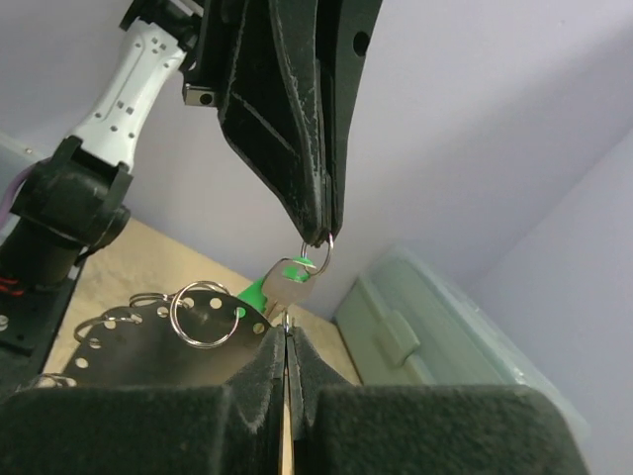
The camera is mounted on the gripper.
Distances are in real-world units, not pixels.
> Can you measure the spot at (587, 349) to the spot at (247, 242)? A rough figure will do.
62 cm.
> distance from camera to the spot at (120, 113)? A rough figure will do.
40 cm.
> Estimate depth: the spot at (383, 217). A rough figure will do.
85 cm.
